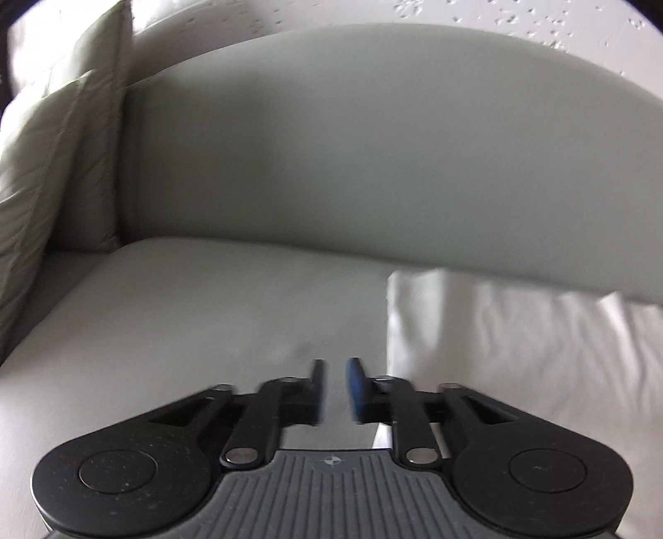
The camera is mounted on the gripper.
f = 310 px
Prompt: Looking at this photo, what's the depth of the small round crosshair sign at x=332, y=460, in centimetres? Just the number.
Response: 6.0

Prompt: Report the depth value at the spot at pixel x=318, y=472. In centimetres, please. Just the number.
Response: 5.6

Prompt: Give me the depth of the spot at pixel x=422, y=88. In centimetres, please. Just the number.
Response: 28.4

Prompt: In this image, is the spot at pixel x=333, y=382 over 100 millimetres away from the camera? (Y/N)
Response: Y

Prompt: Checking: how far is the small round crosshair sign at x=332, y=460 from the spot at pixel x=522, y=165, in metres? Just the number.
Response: 0.344

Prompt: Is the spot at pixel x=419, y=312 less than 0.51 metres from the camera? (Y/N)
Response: Y

